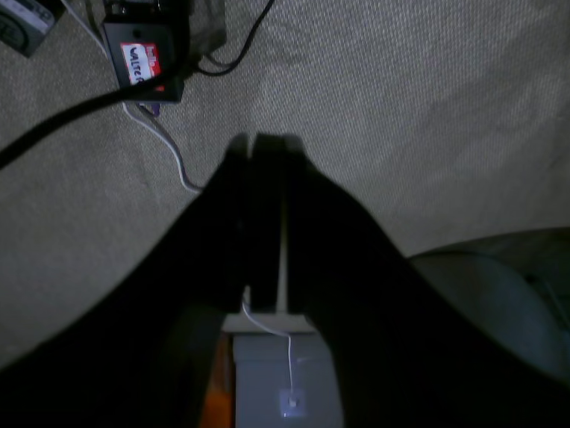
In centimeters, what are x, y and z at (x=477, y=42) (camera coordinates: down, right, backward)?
(-28.9, 32.5, -68.9)

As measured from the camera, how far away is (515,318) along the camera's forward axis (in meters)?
1.143

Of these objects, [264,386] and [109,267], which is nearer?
[109,267]

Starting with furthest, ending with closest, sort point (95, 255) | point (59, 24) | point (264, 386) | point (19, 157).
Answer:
point (264, 386)
point (95, 255)
point (19, 157)
point (59, 24)

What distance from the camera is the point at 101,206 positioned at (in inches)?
36.49

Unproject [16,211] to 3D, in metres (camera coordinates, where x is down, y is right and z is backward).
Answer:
(-0.007, -0.618, -0.918)

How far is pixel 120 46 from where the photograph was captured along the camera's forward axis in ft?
1.875

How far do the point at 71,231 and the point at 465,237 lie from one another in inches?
40.01

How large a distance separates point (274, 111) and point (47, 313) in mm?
1010

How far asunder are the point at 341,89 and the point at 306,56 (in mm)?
95

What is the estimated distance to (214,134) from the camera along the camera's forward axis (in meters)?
0.794

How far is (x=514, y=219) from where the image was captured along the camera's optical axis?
1.086 m

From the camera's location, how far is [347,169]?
35.20 inches

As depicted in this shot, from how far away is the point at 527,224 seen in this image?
3.615ft

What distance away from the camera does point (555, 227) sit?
112.3 centimetres

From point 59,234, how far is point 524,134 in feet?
3.556

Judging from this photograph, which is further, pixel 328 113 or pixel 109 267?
pixel 109 267

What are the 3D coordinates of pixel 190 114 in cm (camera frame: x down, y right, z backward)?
(-18.5, -17.7, -75.3)

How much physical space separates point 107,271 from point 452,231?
0.939 m

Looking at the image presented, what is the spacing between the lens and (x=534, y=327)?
3.757 feet

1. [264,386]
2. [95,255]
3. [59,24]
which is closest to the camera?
[59,24]

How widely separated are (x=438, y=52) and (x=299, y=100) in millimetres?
249
